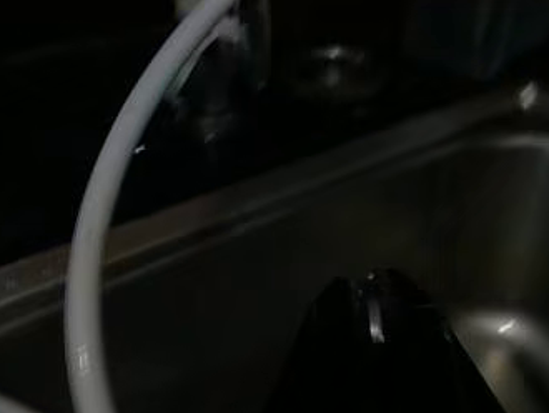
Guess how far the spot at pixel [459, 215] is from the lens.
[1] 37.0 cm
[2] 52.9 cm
2
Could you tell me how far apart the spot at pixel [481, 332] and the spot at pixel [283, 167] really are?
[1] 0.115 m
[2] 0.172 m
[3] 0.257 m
3
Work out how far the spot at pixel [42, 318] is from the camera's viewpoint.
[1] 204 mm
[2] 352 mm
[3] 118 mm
2
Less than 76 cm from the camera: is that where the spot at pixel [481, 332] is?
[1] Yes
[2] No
1
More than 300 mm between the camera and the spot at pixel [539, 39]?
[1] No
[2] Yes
2
